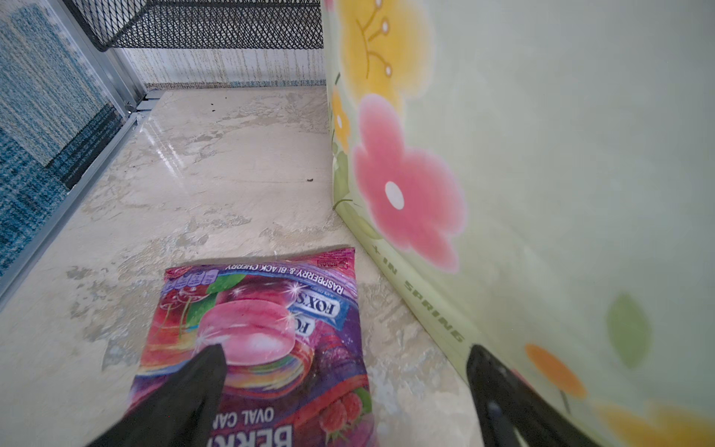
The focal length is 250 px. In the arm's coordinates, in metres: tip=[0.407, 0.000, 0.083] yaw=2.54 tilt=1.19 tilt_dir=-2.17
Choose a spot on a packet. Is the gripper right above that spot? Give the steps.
Packet: at (276, 311)
Spot straight below the gripper: (342, 384)
Error right in the image ≈ -0.037 m
Error up in the image ≈ 0.033 m
Image right, in the arm's axes = (cos(yaw), sin(yaw)) = (cos(2.54), sin(2.54)) = (-0.824, 0.566)
Image up, in the arm's axes = (-sin(yaw), cos(yaw)) = (-0.566, -0.824)
Move = error right × image right + error up × image up = -0.037 × (-0.824, 0.566) + 0.033 × (-0.566, -0.824) = (0.012, -0.048) m
Target = tip + move = (0.407, 0.000) + (0.012, -0.048) = (0.419, -0.048) m
Length of the move = √(0.012² + (-0.048)²) = 0.049 m
Lined up (within 0.02 m)? 0.049 ≥ 0.02, so no
